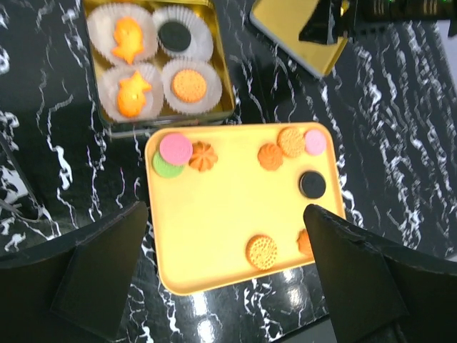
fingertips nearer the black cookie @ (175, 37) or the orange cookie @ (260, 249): The orange cookie.
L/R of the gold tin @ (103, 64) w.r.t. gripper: Left.
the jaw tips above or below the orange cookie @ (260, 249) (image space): Above.
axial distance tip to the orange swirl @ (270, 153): 22 cm.
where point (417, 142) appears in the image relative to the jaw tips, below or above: Above.
